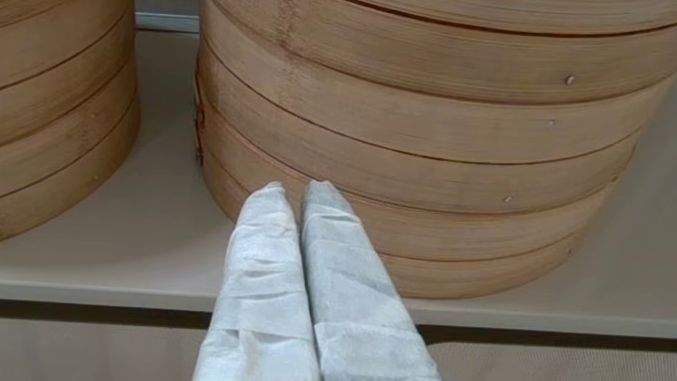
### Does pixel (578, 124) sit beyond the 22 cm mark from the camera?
Yes

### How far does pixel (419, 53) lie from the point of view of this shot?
Around 25.3 cm

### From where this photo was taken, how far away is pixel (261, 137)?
Around 31.3 cm

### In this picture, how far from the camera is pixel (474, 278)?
Around 33.2 cm

